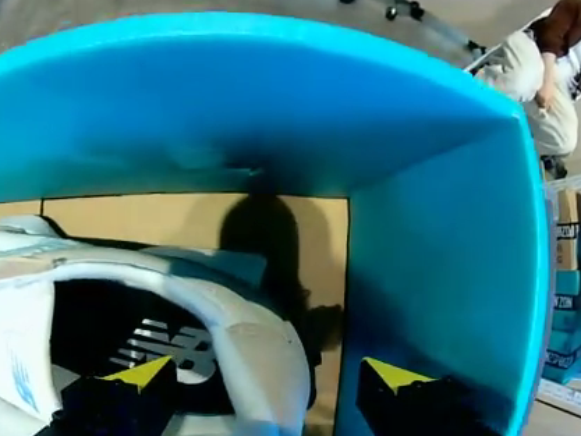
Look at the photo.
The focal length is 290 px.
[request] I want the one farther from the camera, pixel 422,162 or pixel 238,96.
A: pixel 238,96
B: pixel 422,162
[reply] B
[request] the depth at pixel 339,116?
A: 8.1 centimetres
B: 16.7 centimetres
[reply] A
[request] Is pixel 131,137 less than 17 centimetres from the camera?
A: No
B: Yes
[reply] B
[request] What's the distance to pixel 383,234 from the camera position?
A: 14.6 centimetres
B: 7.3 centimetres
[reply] A
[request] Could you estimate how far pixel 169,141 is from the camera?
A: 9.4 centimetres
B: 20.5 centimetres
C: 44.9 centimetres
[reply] A
